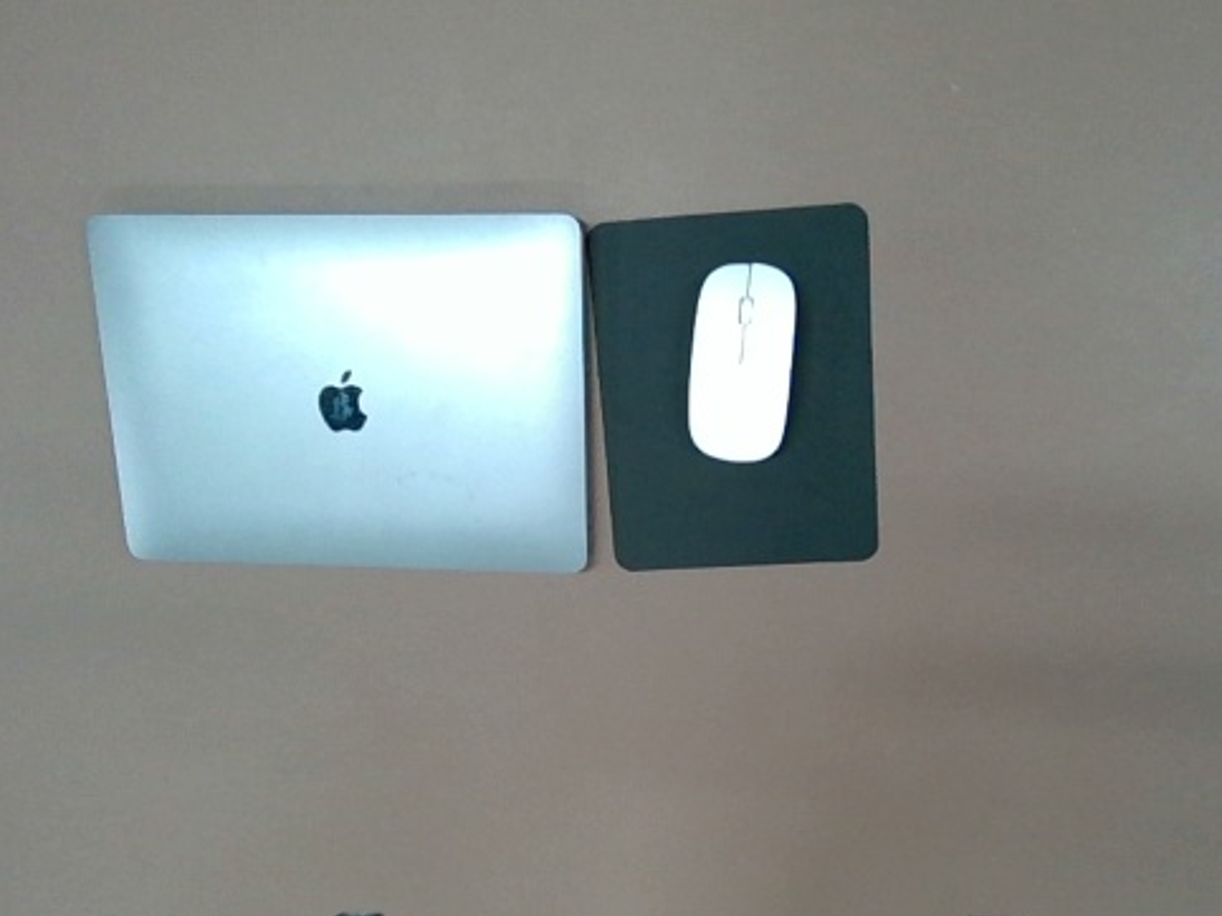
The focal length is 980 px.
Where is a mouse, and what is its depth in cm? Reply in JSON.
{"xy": [742, 347], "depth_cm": 57.1}
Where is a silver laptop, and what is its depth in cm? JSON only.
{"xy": [350, 390], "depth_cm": 59.7}
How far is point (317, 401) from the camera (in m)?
0.601
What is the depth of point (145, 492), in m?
0.626
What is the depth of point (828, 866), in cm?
65.5
